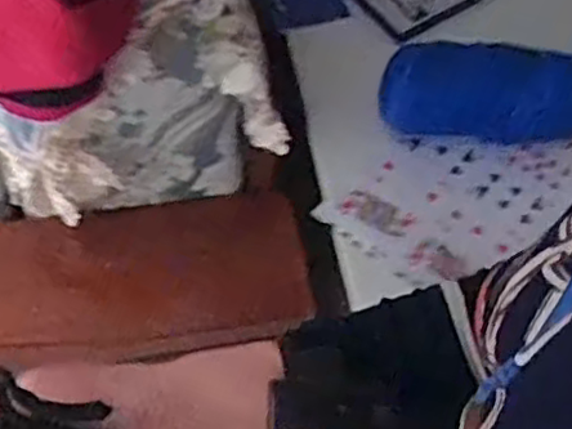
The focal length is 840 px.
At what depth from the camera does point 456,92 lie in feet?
3.101

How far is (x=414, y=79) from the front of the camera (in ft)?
3.084

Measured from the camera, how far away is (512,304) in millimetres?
313

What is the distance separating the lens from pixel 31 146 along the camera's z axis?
90.9 centimetres

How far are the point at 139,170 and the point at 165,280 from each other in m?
0.140

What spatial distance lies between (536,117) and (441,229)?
0.178 meters

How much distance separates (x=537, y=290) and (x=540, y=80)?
70.9 cm

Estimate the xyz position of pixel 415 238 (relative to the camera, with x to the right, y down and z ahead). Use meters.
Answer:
(0.141, 0.027, 0.911)

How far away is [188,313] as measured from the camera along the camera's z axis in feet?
3.275

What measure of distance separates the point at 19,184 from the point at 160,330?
0.227 metres

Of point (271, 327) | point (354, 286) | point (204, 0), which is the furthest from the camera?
point (271, 327)

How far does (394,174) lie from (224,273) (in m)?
0.243

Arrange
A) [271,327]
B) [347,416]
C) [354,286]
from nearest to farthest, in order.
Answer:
[347,416]
[354,286]
[271,327]

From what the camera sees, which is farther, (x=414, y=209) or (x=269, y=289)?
(x=269, y=289)

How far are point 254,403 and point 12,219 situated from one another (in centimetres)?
67.0

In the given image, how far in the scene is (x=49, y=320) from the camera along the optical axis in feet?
3.170

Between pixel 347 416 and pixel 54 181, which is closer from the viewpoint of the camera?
pixel 347 416

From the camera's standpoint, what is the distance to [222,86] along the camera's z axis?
857mm

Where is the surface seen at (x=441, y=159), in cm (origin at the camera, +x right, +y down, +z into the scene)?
(17.9, -6.3, 96.9)

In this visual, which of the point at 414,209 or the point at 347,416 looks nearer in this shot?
the point at 347,416

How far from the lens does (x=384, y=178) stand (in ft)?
3.123

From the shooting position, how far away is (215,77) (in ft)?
2.766

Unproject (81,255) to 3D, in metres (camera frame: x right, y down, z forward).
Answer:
(-0.243, 0.050, 1.012)
